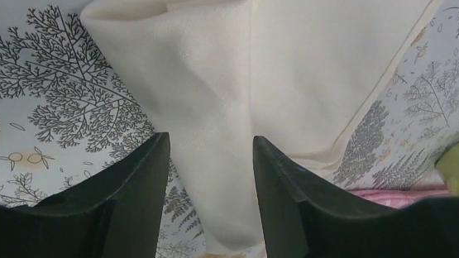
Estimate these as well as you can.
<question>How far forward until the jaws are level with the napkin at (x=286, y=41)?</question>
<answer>Around 7.7 cm.</answer>
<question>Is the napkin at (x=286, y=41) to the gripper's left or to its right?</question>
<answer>Right.</answer>
